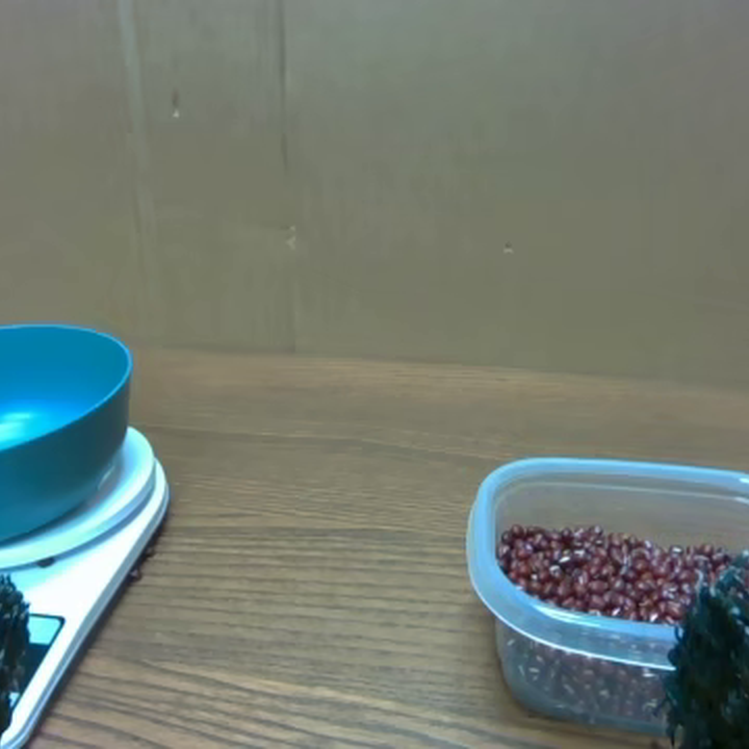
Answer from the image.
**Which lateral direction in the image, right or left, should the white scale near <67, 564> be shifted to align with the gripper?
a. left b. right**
b.

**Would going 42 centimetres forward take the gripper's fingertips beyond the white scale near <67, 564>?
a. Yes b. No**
a.

